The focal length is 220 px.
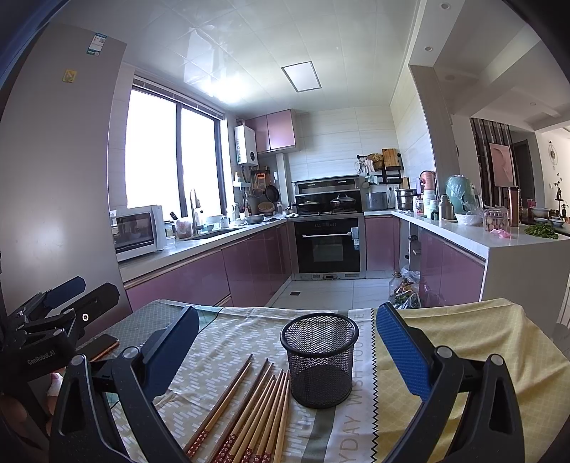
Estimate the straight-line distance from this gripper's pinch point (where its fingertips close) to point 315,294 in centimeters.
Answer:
220.7

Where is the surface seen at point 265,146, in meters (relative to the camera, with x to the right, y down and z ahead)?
(-0.288, -1.365, 2.771)

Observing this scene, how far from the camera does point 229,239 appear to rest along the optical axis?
142.4 centimetres

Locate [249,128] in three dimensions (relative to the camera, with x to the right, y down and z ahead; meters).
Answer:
(-0.528, -1.685, 2.766)

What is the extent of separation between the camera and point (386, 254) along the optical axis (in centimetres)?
234.2

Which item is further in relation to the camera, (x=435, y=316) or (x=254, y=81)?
(x=254, y=81)

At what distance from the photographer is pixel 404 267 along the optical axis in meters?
1.864

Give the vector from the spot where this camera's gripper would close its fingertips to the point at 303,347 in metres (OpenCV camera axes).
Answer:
(0.021, 0.095, 0.133)

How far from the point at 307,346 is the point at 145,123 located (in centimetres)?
200.2

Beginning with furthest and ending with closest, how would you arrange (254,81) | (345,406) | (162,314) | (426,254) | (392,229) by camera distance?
(392,229), (254,81), (426,254), (162,314), (345,406)

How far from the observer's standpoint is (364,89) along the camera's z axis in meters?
1.981

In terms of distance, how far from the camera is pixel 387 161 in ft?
8.304

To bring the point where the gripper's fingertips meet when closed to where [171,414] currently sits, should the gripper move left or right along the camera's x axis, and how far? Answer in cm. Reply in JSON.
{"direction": "left", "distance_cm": 15.4}

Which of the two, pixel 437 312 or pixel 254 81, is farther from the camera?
pixel 254 81

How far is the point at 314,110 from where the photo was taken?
2661 millimetres

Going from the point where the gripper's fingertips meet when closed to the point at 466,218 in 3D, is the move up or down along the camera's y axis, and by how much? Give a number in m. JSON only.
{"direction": "up", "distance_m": 0.170}

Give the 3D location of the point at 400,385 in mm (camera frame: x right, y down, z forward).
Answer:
(151, 184, 216)

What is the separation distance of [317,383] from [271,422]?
0.248ft

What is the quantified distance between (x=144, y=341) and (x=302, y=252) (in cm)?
231.7

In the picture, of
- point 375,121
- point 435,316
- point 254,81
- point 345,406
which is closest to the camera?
point 345,406

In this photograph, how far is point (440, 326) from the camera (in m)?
0.308

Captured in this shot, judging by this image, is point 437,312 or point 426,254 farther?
point 426,254

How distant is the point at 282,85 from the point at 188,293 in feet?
7.228

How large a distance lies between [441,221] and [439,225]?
0.501ft

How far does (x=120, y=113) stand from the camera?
3.170 feet

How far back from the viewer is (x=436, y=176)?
142.6 centimetres

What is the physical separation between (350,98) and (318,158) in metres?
0.985
